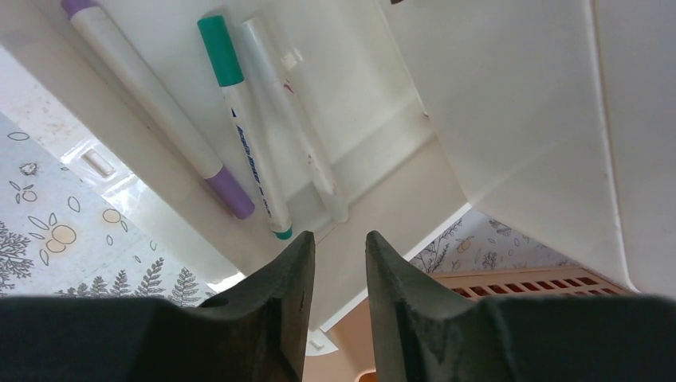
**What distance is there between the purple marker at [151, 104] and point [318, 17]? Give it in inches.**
4 inches.

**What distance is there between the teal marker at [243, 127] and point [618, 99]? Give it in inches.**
6 inches.

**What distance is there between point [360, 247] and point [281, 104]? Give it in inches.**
4 inches.

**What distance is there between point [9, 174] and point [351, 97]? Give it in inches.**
7 inches.

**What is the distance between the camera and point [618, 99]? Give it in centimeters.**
7 centimeters.

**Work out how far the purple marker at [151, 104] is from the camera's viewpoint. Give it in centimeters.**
16 centimeters.

